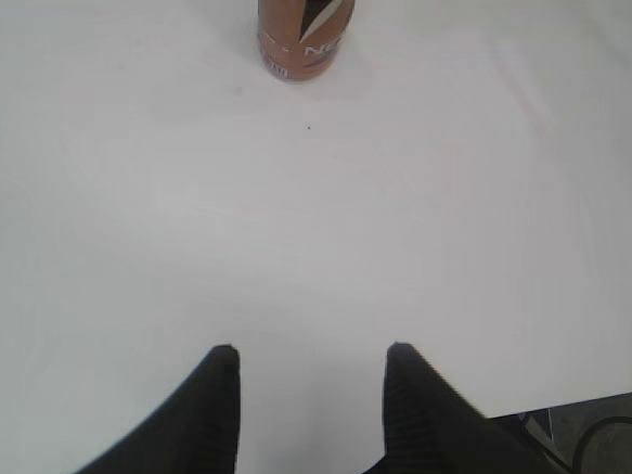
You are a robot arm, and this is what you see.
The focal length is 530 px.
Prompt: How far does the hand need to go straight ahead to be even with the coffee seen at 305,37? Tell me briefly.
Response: The approach-axis offset between the TCP and the coffee seen at 305,37 is 9.0 in.

